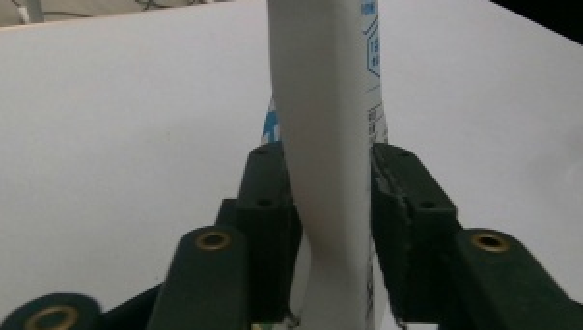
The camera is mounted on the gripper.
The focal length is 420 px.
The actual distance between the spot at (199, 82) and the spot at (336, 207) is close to 24.8 cm.
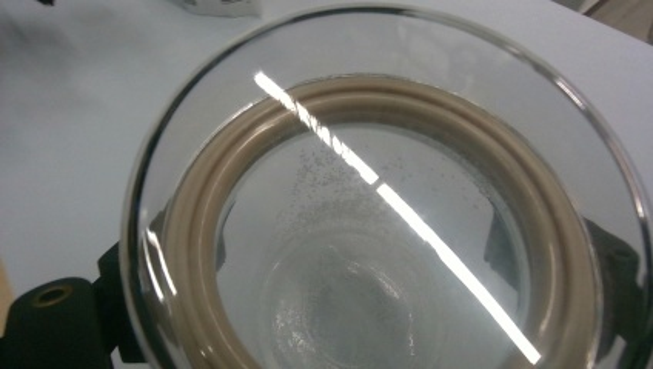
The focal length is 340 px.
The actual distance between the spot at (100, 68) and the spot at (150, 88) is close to 4.9 cm.
